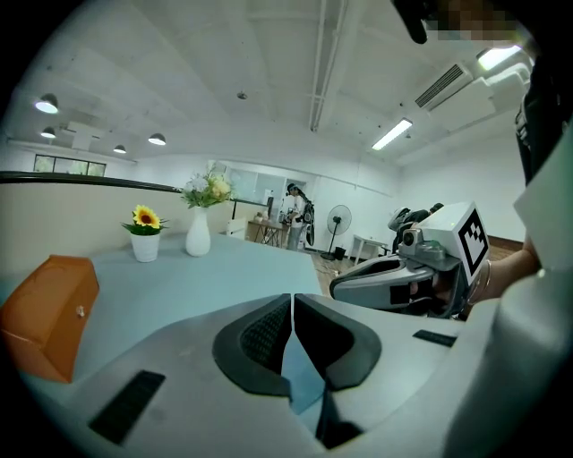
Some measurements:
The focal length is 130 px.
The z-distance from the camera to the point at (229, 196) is 52.3 centimeters.
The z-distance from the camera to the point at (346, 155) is 335.5 centimeters.
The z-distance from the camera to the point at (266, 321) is 7.2 centimeters.
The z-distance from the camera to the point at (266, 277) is 46.7 centimeters.
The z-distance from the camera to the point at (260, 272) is 49.5 centimeters.
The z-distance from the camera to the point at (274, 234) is 292.8 centimeters.
